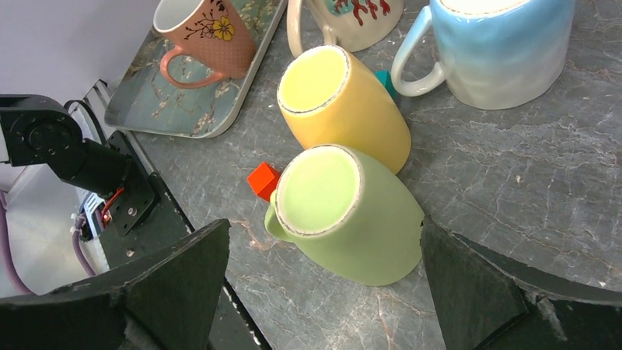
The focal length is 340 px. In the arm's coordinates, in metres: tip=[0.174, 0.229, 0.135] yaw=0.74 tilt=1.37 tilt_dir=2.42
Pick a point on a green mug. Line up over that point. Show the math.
Green mug: pixel (344, 210)
Going straight down, the gripper lands at: (369, 254)
Gap right in the picture ≈ -0.001 m
Gap up in the picture ≈ 0.016 m
Picture right, in the arm's axes = (cos(yaw), sin(yaw)) = (cos(0.74), sin(0.74)) = (0.738, 0.674)
Picture up, in the arm's axes = (-sin(yaw), cos(yaw)) = (-0.674, 0.738)
Move = gap right × picture right + gap up × picture up = -0.001 × (0.738, 0.674) + 0.016 × (-0.674, 0.738) = (-0.012, 0.011) m
Target = tip + move = (0.174, 0.229) + (-0.012, 0.011) = (0.162, 0.240) m
Distance to move = √((-0.012)² + 0.011²) = 0.016 m
Already lined up (within 0.02 m)? 0.016 < 0.02, so yes
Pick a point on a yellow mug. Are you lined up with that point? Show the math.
Yellow mug: pixel (337, 106)
Going straight down, the gripper lands at: (369, 254)
Gap right in the picture ≈ -0.005 m
Gap up in the picture ≈ 0.088 m
Picture right, in the arm's axes = (cos(yaw), sin(yaw)) = (cos(0.74), sin(0.74)) = (0.738, 0.674)
Picture up, in the arm's axes = (-sin(yaw), cos(yaw)) = (-0.674, 0.738)
Move = gap right × picture right + gap up × picture up = -0.005 × (0.738, 0.674) + 0.088 × (-0.674, 0.738) = (-0.063, 0.062) m
Target = tip + move = (0.174, 0.229) + (-0.063, 0.062) = (0.111, 0.291) m
Distance to move = √((-0.063)² + 0.062²) = 0.088 m
Lined up (within 0.02 m)? 0.088 ≥ 0.02, so no
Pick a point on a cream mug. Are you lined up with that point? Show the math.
Cream mug: pixel (355, 22)
Going straight down, the gripper lands at: (369, 254)
Gap right in the picture ≈ -0.013 m
Gap up in the picture ≈ 0.238 m
Picture right, in the arm's axes = (cos(yaw), sin(yaw)) = (cos(0.74), sin(0.74)) = (0.738, 0.674)
Picture up, in the arm's axes = (-sin(yaw), cos(yaw)) = (-0.674, 0.738)
Move = gap right × picture right + gap up × picture up = -0.013 × (0.738, 0.674) + 0.238 × (-0.674, 0.738) = (-0.170, 0.167) m
Target = tip + move = (0.174, 0.229) + (-0.170, 0.167) = (0.004, 0.396) m
Distance to move = √((-0.170)² + 0.167²) = 0.238 m
Lined up (within 0.02 m)? 0.238 ≥ 0.02, so no
